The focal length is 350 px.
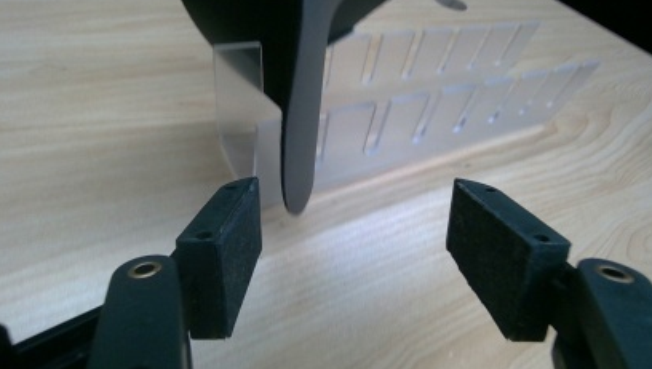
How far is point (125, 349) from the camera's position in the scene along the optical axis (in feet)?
0.160

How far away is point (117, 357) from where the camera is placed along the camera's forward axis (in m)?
0.048

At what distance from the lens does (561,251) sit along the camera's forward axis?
69 millimetres

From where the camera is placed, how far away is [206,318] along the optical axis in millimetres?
74

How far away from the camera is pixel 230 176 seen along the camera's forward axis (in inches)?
10.74

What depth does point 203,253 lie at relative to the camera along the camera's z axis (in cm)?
7.0

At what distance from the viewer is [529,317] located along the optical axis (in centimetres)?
7.4

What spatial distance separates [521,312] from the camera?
0.241 feet

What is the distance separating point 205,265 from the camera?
0.071 metres
